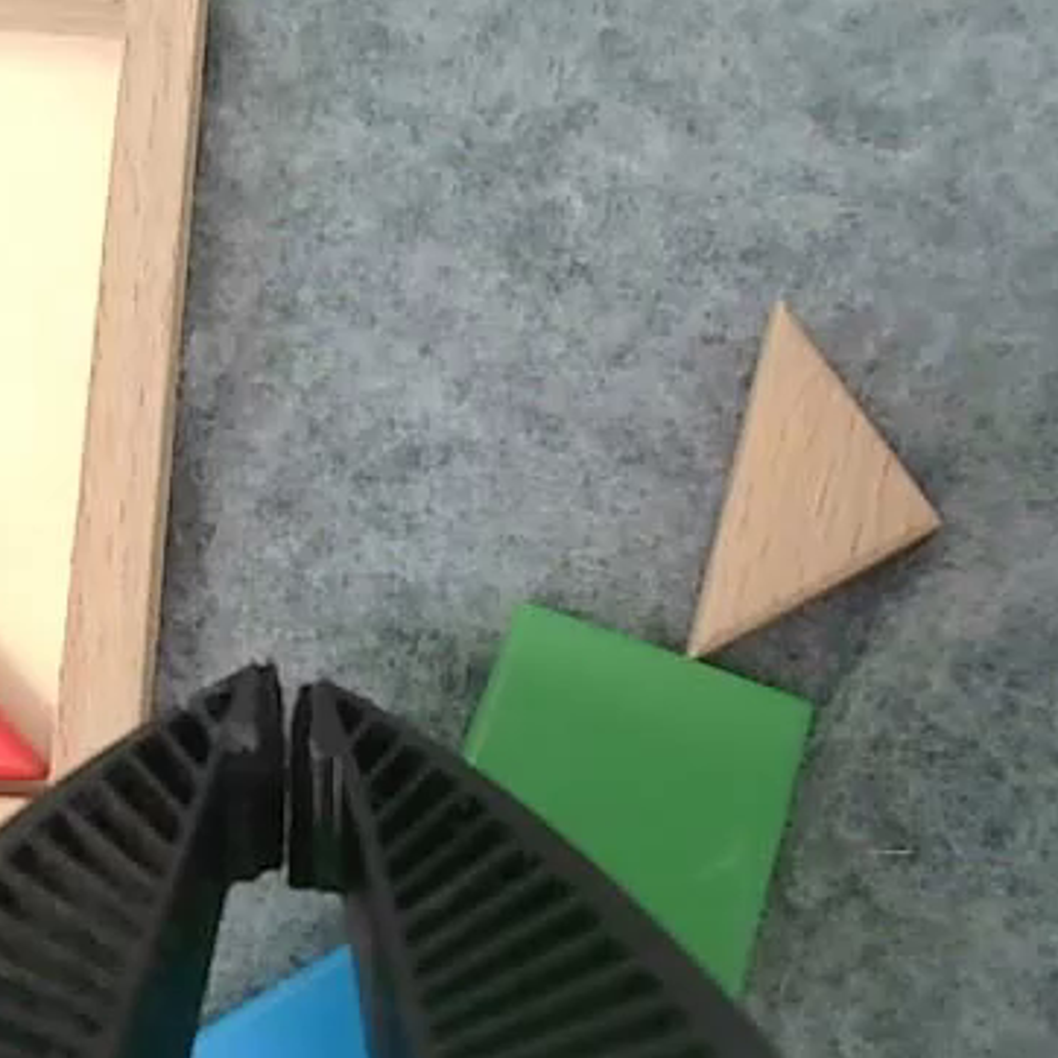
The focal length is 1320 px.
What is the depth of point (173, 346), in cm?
16.4
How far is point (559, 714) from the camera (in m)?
0.15
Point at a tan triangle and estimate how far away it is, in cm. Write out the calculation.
Position in the image: (822, 501)
Edges: (732, 477), (936, 528)
Size in the image = sqrt((936 - 732)^2 + (528 - 477)^2) = 210 px
Actual size: about 2.4 cm
Depth = focal length * actual size / size in the image = 1320 * 2.4 / 210 = 15.1 cm
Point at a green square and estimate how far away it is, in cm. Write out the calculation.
Position in the image: (656, 755)
Edges: (469, 742), (776, 847)
Size in the image = sqrt((776 - 469)^2 + (847 - 742)^2) = 324 px
Actual size: about 3.5 cm
Depth = focal length * actual size / size in the image = 1320 * 3.5 / 324 = 14.3 cm
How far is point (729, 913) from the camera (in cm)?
14.2
